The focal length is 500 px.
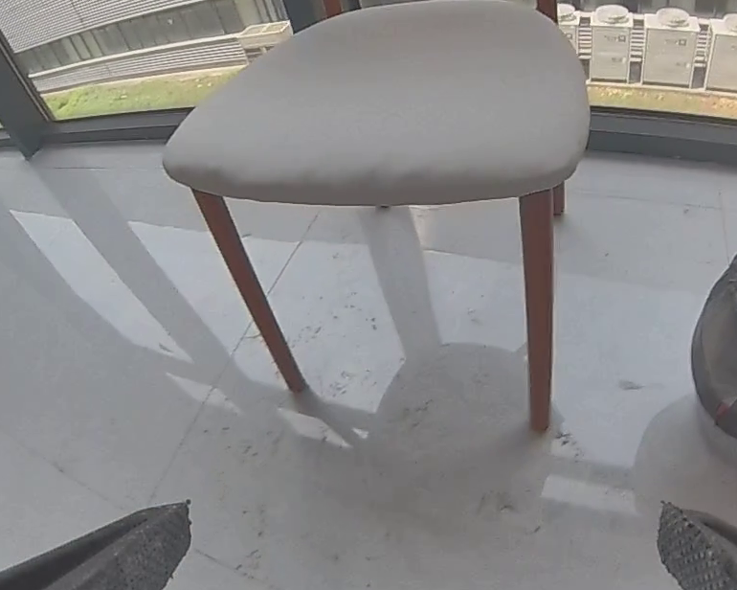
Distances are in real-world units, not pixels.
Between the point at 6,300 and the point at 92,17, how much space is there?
82.1 centimetres

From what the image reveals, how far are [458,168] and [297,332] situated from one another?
554 millimetres

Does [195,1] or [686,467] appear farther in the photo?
[195,1]

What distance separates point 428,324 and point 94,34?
131.2 cm

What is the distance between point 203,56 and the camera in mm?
1206

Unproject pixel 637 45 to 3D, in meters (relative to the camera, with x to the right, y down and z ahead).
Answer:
(0.512, -0.477, 0.805)

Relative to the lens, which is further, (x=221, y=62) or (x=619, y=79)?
(x=221, y=62)

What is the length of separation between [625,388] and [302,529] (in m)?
0.48

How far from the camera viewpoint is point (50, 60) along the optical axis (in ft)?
4.65

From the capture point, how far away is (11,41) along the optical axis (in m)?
1.41

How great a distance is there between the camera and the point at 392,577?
0.56 meters

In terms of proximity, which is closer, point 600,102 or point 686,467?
point 686,467

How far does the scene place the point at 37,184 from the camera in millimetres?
1485

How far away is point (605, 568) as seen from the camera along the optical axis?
0.51 metres

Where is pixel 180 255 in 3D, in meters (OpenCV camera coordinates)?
(-0.407, -0.083, 1.047)

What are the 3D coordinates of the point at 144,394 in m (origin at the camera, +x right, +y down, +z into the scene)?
(-0.394, 0.175, 0.834)

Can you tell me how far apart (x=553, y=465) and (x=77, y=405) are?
818mm

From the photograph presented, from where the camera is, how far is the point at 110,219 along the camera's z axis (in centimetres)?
121.5

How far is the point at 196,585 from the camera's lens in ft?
1.99

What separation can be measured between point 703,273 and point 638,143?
319 mm

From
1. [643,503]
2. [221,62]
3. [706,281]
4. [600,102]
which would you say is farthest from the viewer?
[221,62]

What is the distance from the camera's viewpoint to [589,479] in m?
0.58

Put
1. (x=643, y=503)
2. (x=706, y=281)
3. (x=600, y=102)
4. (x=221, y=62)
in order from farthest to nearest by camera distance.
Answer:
(x=221, y=62) > (x=600, y=102) > (x=706, y=281) > (x=643, y=503)
